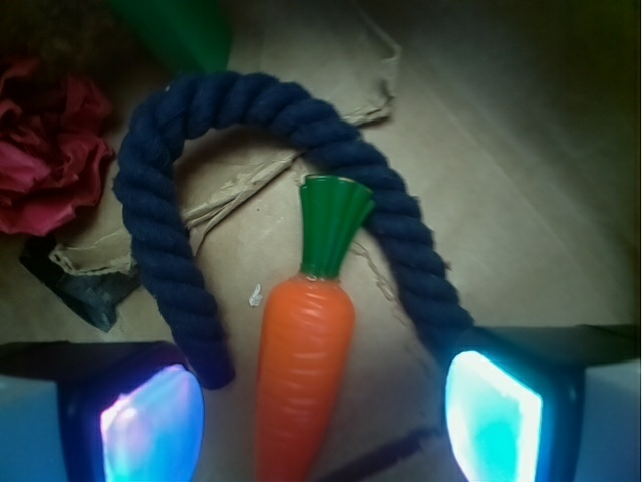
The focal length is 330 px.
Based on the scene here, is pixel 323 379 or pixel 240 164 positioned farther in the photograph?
pixel 240 164

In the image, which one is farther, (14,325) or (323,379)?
(14,325)

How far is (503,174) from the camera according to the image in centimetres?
12.2

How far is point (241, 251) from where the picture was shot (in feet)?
0.419

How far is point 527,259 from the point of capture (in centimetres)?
12.0

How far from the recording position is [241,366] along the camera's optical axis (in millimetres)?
126

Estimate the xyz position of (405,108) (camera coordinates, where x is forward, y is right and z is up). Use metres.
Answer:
(0.125, 0.039, 0.053)

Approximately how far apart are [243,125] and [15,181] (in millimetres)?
79

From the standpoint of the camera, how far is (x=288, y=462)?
10.6 centimetres

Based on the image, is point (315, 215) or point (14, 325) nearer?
point (315, 215)

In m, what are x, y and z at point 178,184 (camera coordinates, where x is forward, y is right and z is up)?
(0.130, -0.050, 0.024)

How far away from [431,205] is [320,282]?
0.054 m

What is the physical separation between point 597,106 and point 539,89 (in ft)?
0.068

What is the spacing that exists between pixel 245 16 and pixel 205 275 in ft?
0.350

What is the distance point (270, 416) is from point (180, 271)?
0.180 feet

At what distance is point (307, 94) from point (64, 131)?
0.092 m

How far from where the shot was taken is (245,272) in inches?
5.02

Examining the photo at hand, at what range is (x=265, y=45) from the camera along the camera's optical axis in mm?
130

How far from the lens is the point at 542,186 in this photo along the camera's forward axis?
120 mm

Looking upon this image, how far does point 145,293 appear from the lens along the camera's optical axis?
132 mm

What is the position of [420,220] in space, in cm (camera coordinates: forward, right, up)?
(11.2, 3.9, 0.9)
